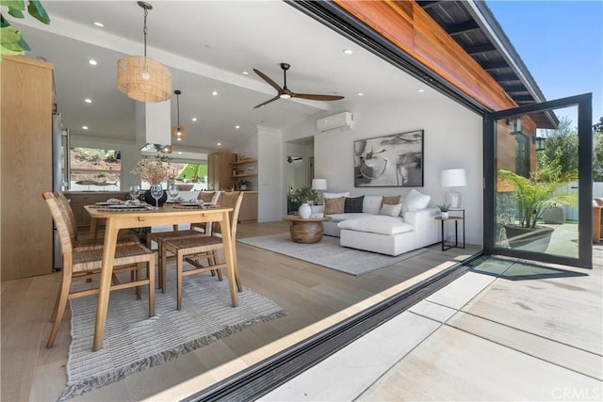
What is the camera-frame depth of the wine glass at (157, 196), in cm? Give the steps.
Opposite edges: (153, 184), (160, 206)
Real span across the view ≈ 20.2 cm
Apparent span = √((160 − 153)² + (206 − 184)²) = 23 px
Focal length ≈ 270 px
Depth = focal length × real span / apparent span = 270 × 20.2 / 23 = 237.1 cm
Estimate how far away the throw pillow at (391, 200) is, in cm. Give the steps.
Opposite edges: (381, 200), (400, 199)
Real span across the view ≈ 35.9 cm
Apparent span = √((400 − 381)² + (200 − 199)²) = 19 px
Depth = focal length × real span / apparent span = 270 × 35.9 / 19 = 510.2 cm
